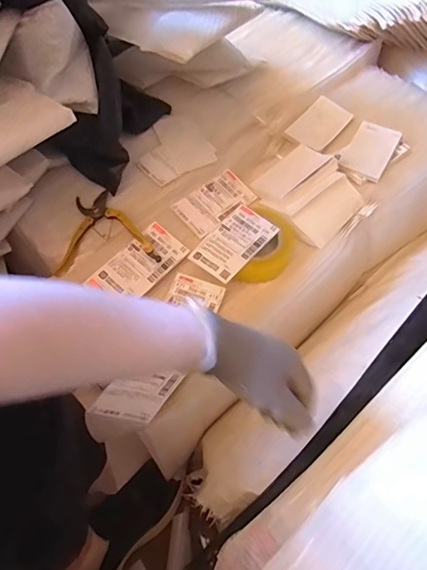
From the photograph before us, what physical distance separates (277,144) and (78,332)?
62.3cm

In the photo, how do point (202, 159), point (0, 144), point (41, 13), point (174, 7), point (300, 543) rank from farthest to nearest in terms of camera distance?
point (202, 159) > point (174, 7) > point (41, 13) > point (0, 144) > point (300, 543)

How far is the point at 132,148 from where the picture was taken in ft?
2.43

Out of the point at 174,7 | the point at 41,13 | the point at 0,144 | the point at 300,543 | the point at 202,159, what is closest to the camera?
the point at 300,543

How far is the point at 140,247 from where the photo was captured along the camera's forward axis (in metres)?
0.65

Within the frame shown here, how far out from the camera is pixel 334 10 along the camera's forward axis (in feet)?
2.89

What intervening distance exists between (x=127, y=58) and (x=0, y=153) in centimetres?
35.4

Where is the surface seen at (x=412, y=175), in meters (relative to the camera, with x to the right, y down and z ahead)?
(0.345, -0.189, 0.746)

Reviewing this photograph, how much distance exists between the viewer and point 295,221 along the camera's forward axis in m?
0.68

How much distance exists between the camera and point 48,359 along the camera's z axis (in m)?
0.28

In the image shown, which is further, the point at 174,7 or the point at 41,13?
the point at 174,7

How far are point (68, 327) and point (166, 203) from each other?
46.3cm

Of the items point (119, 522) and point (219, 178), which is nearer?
point (119, 522)

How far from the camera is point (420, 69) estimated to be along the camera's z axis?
0.93 meters

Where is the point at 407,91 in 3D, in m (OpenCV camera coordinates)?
(0.389, -0.389, 0.861)

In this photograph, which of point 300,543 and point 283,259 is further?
point 283,259

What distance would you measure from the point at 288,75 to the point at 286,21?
0.20 m

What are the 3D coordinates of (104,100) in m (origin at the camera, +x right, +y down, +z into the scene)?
(-0.157, -0.267, 0.621)

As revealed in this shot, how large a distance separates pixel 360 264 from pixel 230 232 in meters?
0.25

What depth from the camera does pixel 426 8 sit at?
75.2 cm

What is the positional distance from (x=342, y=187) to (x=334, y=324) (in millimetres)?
224

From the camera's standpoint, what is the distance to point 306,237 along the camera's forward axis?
0.67 metres

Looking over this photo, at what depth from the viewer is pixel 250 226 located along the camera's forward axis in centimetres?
65.7
